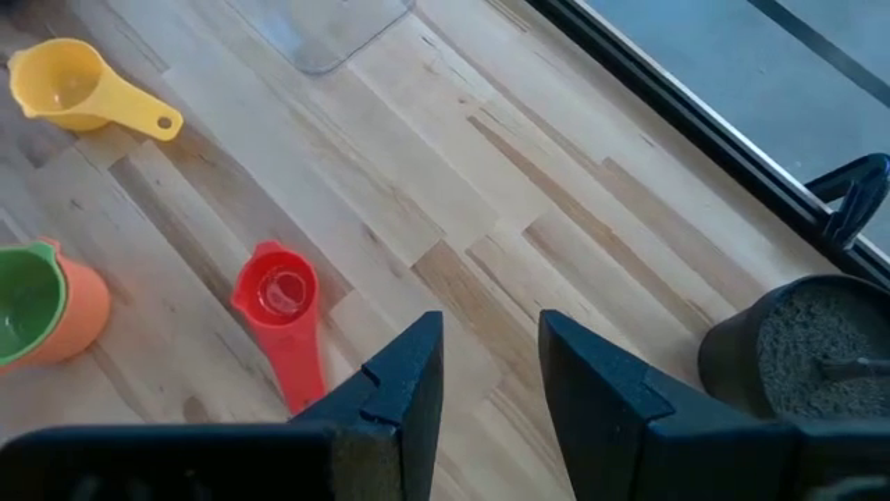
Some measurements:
Query: Suppose the handle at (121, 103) is pushed on its right side, camera view. Does it slide toward the red cup?
Result: no
Query: Which would survive longer if the image were gradually cropped from the right: the handle or the red cup?
Result: the handle
